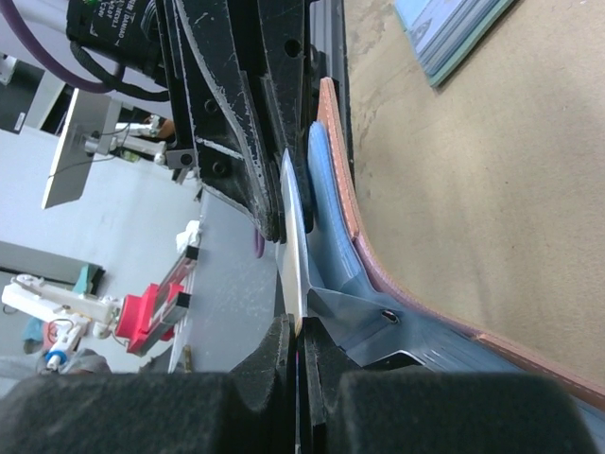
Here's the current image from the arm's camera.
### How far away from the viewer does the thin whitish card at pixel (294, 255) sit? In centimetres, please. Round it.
14

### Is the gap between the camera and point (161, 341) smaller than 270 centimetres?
yes

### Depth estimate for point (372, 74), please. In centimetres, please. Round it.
43

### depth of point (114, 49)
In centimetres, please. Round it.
24

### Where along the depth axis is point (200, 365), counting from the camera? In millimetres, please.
631

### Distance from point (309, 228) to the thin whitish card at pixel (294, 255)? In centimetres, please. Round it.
2

